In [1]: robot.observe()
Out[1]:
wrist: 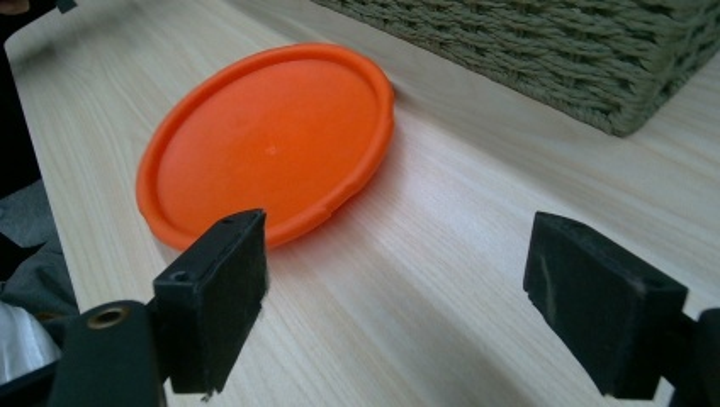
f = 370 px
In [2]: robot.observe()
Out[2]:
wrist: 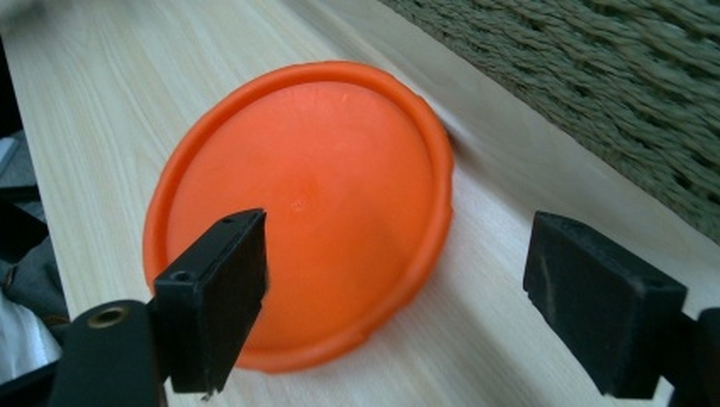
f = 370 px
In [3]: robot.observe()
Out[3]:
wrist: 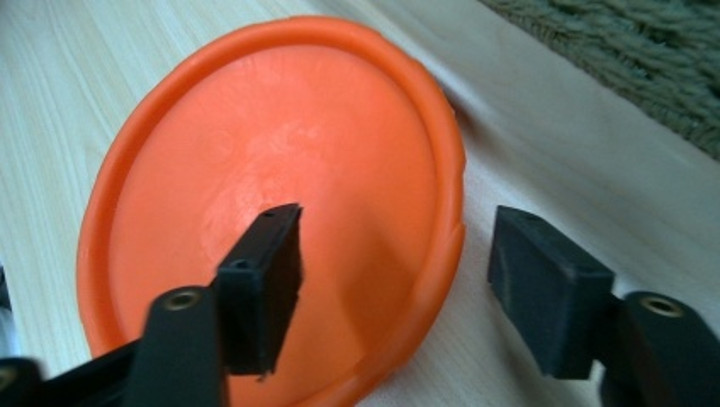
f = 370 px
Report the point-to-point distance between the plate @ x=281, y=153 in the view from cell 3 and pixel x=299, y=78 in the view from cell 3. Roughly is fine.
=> approx. 0.03 metres
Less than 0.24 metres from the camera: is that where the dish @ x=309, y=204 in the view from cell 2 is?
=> yep
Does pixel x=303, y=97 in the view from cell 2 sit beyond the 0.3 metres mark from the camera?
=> nope
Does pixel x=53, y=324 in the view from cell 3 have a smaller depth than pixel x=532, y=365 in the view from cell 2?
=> nope
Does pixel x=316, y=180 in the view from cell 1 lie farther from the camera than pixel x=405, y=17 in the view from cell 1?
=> nope
